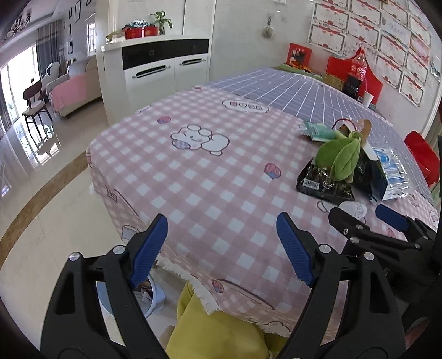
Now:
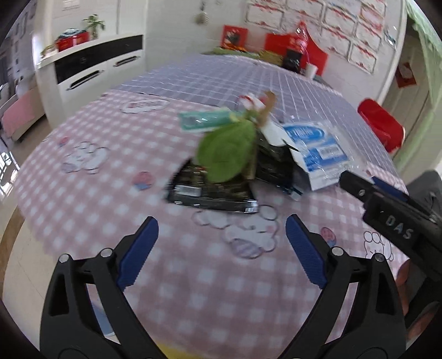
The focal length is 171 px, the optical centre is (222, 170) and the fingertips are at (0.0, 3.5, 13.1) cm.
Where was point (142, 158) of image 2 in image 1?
[264, 151]
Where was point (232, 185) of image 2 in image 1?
[342, 185]
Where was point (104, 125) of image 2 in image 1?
[212, 115]
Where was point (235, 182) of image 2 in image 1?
[343, 183]
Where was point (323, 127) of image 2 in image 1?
[388, 153]
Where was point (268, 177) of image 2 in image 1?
[357, 184]
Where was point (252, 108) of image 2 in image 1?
[354, 129]
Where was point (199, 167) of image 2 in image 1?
[318, 167]
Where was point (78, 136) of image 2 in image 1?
[183, 118]
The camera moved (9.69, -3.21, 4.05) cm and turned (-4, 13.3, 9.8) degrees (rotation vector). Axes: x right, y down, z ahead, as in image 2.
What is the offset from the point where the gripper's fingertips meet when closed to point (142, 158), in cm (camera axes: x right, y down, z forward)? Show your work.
Same point in image 1: (264, 151)
Lens distortion: too large to triangulate
Depth by eye ≈ 19.5 cm
Right of the camera ≈ -9.9 cm
Down from the camera ≈ -1.5 cm
Offset = (right, down, depth) − fingertips = (-9.9, -1.5, 19.5) − (0.0, 3.5, 13.1) = (-9.9, -5.0, 6.4) cm
Would closing now pinch that exact spot? no
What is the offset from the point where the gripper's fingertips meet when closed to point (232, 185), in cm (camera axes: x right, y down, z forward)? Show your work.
Same point in image 1: (342, 185)
Lens distortion: too large to triangulate
Depth by eye ≈ 16.6 cm
Right of the camera = (x − centre x) × depth ÷ focal length = (232 − 222) × 16.6 ÷ 171 = 1.0 cm
Down from the camera = (y − centre y) × depth ÷ focal length = (185 − 170) × 16.6 ÷ 171 = 1.5 cm
Offset = (right, down, depth) − fingertips = (1.0, 1.5, 16.6) − (0.0, 3.5, 13.1) = (1.0, -2.0, 3.5) cm
Would closing now pinch that exact spot? no
